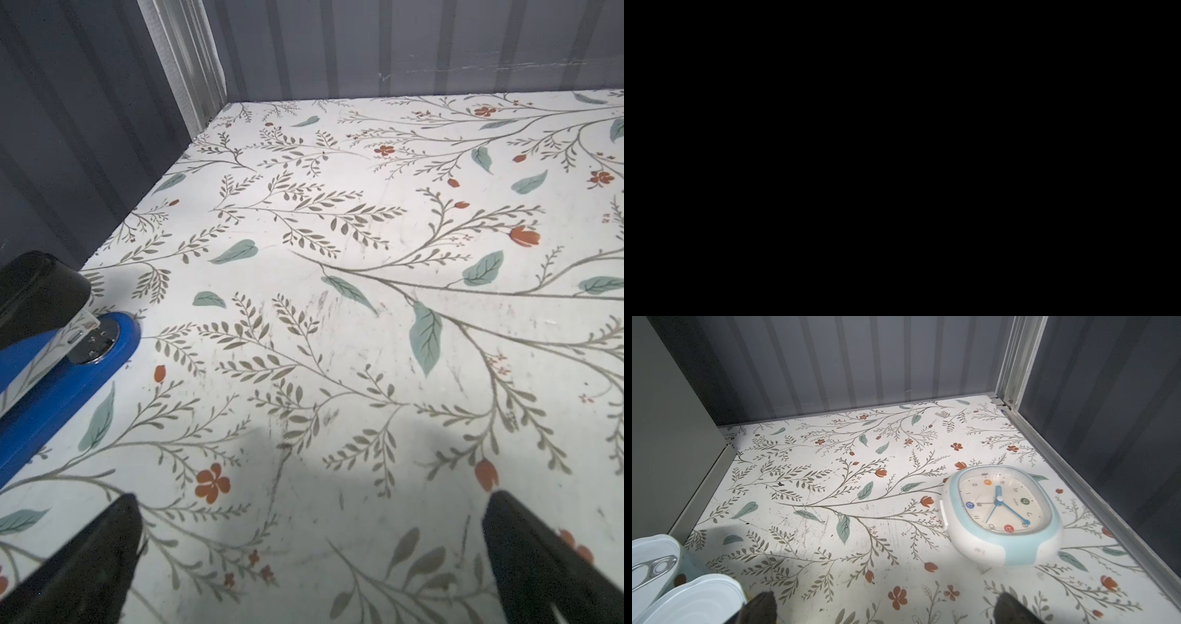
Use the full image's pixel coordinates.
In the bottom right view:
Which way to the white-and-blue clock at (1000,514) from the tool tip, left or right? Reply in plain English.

The side of the gripper that the white-and-blue clock at (1000,514) is on is the right.

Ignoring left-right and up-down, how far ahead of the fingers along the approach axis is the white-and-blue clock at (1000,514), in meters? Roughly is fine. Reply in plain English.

The axial distance from the jaws to the white-and-blue clock at (1000,514) is 0.11 m.

